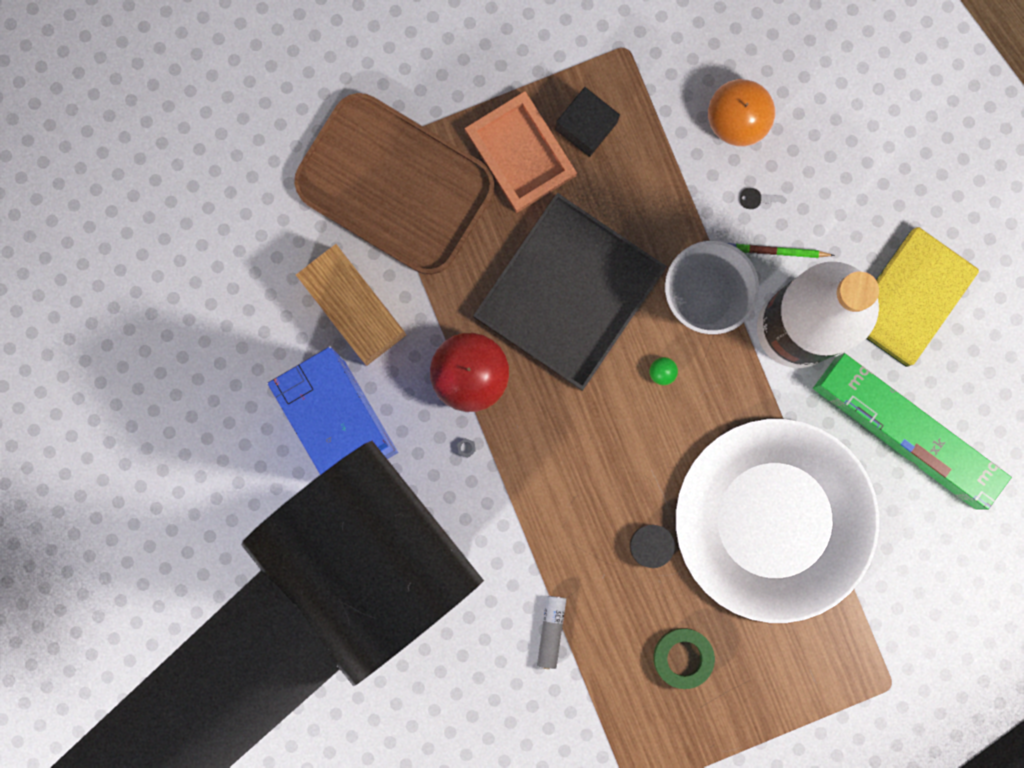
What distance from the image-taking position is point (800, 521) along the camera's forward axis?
5.747 feet

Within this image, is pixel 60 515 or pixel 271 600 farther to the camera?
pixel 60 515

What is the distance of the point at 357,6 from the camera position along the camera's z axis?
178.4 cm

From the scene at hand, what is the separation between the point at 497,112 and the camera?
1.76 m

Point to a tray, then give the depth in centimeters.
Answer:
(394, 183), 177.0 centimeters

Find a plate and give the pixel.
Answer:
(777, 520)

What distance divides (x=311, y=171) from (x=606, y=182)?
276mm

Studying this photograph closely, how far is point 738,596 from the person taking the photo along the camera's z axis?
5.695ft

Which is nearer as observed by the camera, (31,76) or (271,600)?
(271,600)

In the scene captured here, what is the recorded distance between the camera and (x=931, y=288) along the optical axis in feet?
5.73

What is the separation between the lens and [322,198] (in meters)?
1.77

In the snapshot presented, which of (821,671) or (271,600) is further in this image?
(821,671)

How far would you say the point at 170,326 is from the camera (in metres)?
1.76

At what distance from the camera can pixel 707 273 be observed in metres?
1.77

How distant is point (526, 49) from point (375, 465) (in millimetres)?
906

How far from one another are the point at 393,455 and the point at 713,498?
0.30m

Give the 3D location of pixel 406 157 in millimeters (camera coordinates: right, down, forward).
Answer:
(-99, -212, 1771)

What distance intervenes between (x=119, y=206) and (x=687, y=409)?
22.15 inches

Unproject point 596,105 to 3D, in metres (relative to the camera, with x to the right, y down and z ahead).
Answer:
(0.077, -0.255, 1.737)
